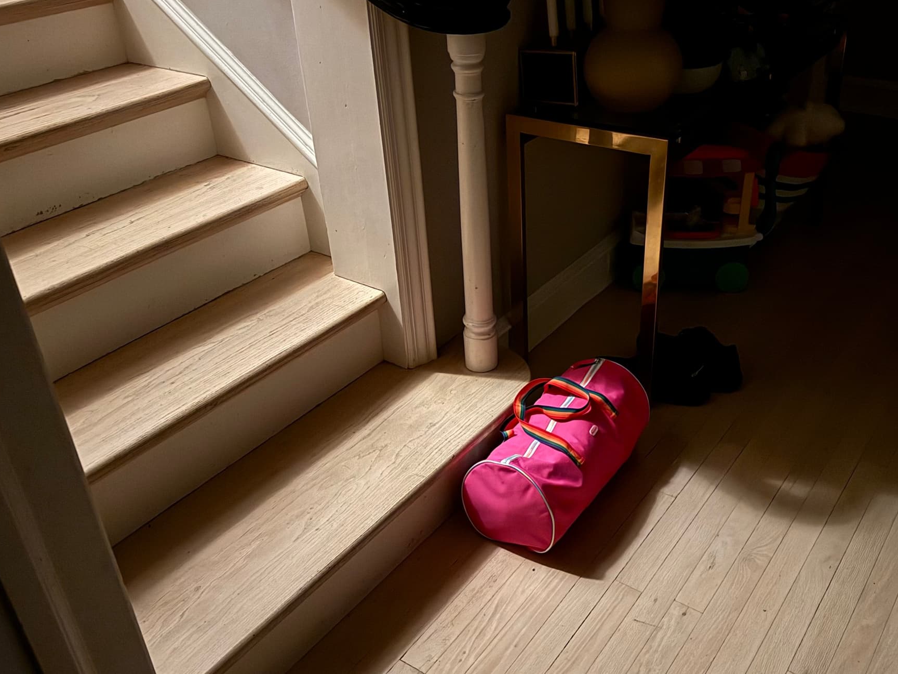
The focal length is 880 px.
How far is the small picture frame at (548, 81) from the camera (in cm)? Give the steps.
Edge pixels: (519, 77), (578, 77)
Actual size ≈ 13.0 cm
Size in pixels = 578 − 519 = 59 px
Distance from the camera = focal length × actual size / size in pixels = 880 × 13.0 / 59 = 193.9 cm
